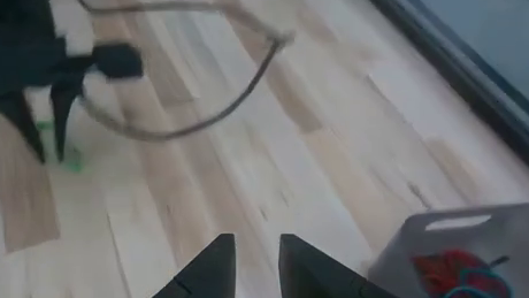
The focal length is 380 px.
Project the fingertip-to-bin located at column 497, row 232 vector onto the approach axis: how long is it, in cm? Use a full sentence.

The along-axis distance from the fingertips to the bin located at column 497, row 232 works out to 18.2 centimeters.

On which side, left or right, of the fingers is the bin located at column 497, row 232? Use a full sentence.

Horizontally, the bin located at column 497, row 232 is offset from the gripper to the right.

